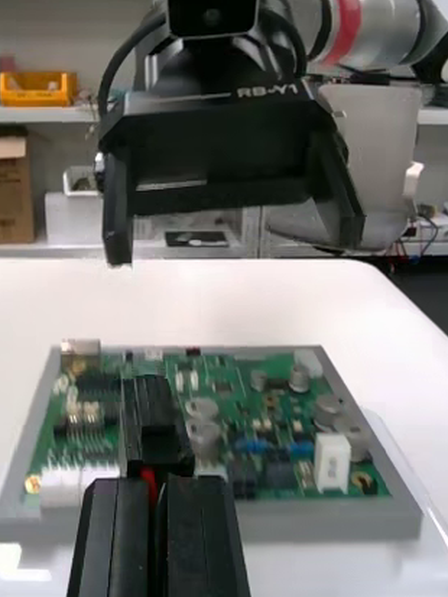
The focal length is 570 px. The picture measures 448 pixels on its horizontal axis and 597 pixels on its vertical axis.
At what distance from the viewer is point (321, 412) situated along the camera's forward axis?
0.321 meters

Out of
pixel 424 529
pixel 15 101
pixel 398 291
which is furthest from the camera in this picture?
pixel 15 101

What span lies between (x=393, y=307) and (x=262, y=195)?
0.618 meters

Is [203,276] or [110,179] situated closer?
[110,179]

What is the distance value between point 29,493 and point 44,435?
0.144 feet

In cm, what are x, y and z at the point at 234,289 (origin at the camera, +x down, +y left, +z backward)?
(-1.5, -1.6, -90.2)

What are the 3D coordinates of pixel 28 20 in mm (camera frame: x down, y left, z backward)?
(-1410, 991, -2673)

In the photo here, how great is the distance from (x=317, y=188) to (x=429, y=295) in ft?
8.863

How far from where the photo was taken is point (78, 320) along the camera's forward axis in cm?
77.3

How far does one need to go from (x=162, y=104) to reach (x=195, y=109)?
0.66 inches

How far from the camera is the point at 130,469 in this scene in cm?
11.1

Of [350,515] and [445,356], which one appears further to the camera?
[445,356]

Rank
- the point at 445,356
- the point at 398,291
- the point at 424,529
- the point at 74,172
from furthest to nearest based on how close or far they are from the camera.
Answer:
the point at 74,172, the point at 398,291, the point at 445,356, the point at 424,529

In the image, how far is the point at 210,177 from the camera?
29.5 cm

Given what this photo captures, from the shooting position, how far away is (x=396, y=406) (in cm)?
62.3

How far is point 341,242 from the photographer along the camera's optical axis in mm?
262

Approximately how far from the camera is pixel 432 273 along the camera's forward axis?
10.182 ft

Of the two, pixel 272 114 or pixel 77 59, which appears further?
pixel 77 59

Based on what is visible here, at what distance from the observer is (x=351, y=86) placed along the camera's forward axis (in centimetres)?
243.4

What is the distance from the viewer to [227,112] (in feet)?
0.861

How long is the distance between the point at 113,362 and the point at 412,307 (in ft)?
2.001

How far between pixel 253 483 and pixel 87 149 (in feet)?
9.159

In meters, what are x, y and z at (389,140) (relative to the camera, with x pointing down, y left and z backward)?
(-0.641, -0.668, -2.304)
